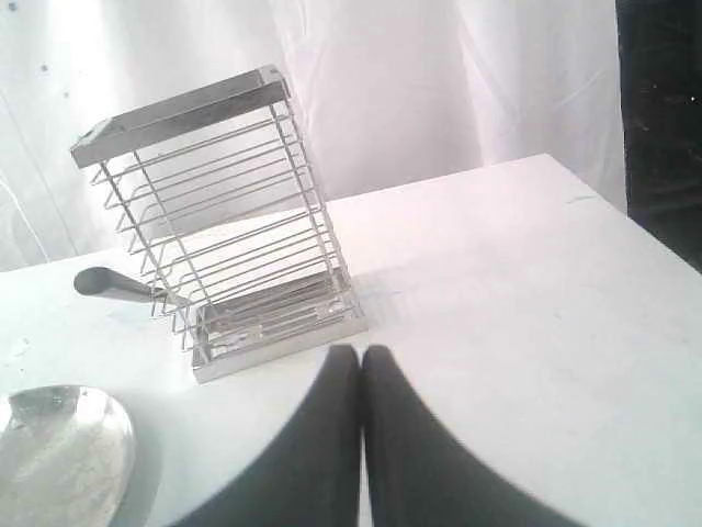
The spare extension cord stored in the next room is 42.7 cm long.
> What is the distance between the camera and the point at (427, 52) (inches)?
It's about 28.8 in away.
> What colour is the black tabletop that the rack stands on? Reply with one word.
White
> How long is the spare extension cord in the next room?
The spare extension cord is 42.7 cm long.
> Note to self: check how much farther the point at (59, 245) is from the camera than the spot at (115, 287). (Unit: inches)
The point at (59, 245) is farther by 18.3 in.
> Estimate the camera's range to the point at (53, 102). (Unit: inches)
30.6 in or so.
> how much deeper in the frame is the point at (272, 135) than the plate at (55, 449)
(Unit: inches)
Looks like 14.3 in.
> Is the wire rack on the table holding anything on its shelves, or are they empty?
The rack's wire shelves look empty.
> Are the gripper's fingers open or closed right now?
The gripper is closed, with its fingers together.
